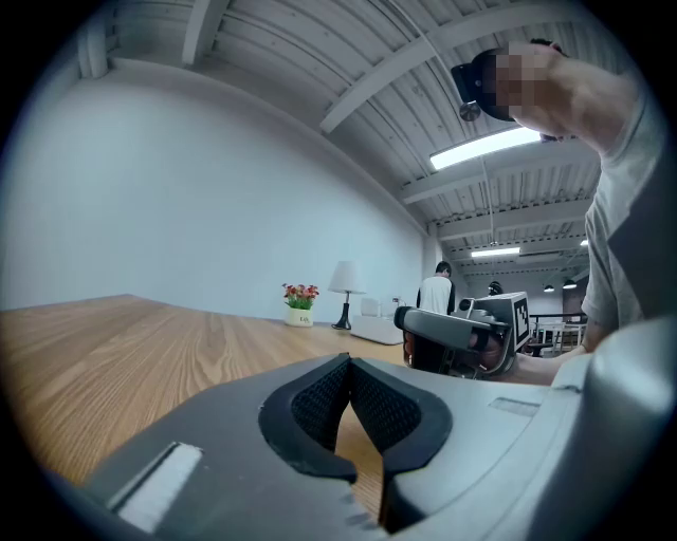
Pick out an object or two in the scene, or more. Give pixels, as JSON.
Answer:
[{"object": "person", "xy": [436, 302]}]

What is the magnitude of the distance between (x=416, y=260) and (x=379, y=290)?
1.233 metres

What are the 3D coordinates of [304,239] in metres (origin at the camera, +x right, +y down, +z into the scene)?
(-0.327, -0.290, 1.396)

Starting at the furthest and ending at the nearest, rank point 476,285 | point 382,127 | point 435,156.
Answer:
point 476,285 → point 382,127 → point 435,156

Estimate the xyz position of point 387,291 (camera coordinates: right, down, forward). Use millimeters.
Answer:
(650, 271, 2139)

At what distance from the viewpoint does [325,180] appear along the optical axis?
1.580 meters

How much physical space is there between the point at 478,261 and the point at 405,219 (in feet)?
9.508

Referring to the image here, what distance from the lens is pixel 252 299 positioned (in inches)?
42.95

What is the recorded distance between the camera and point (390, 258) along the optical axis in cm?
223.3

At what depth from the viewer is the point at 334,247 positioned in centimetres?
160.7

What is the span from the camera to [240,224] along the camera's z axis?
3.466ft

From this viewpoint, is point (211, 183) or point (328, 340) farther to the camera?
point (211, 183)

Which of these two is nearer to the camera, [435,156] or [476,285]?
[435,156]

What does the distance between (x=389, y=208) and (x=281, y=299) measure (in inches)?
80.30

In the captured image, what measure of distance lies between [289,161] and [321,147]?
521 millimetres

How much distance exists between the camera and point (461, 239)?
330.9 centimetres

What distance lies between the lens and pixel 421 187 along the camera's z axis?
213.3 centimetres

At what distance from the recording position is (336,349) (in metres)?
0.402
